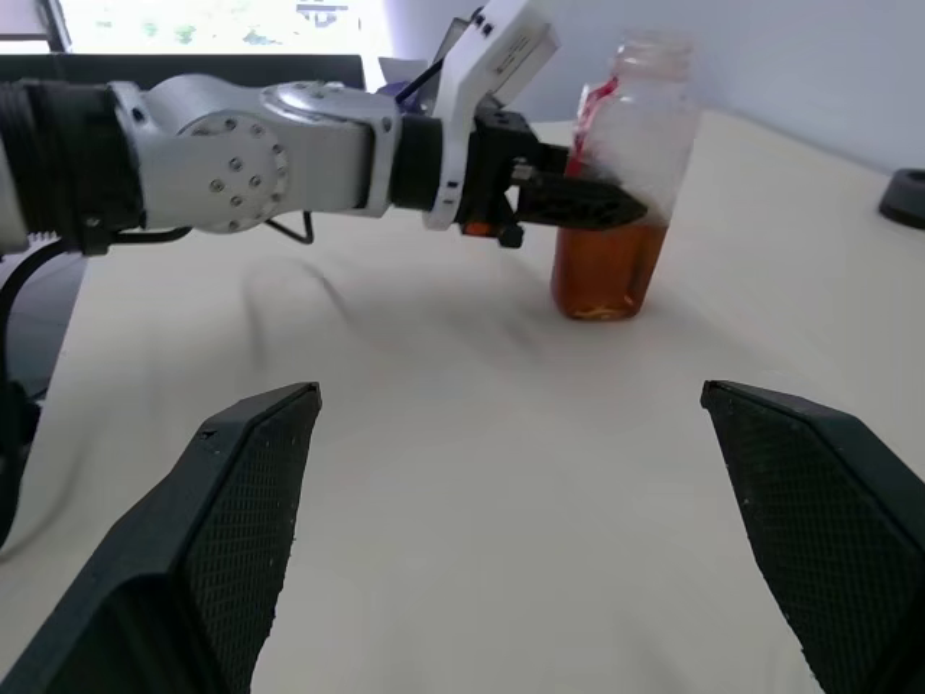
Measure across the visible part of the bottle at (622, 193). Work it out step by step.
Real size ~ 16.0 cm
Edges: (596, 320), (655, 32)
Size in pixels = sqrt((655 - 596)**2 + (320 - 32)**2) = 294 px
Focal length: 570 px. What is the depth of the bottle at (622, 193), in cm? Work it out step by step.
Depth = focal length * real size / size in pixels = 570 * 16.0 / 294 = 31.0 cm
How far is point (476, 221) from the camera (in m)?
0.312
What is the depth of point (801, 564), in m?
0.076
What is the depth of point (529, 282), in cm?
39.5
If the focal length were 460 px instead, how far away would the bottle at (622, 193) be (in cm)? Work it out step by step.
Depth = focal length * real size / size in pixels = 460 * 16.0 / 294 = 25.0 cm
